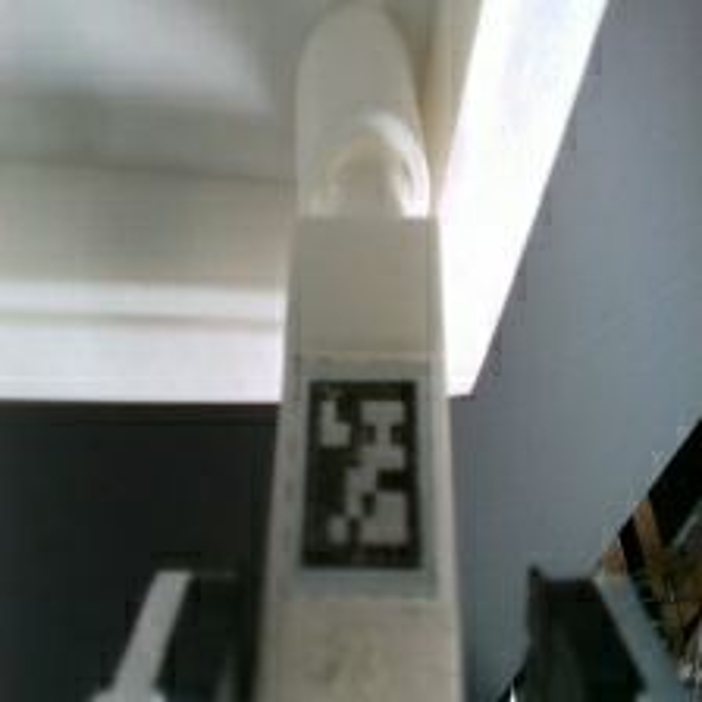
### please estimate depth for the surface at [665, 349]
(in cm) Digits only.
21.9

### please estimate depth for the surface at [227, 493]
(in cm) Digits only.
24.0

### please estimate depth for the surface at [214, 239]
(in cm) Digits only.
13.8

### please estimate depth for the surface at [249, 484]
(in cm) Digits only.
23.8

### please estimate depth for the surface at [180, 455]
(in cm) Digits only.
22.2

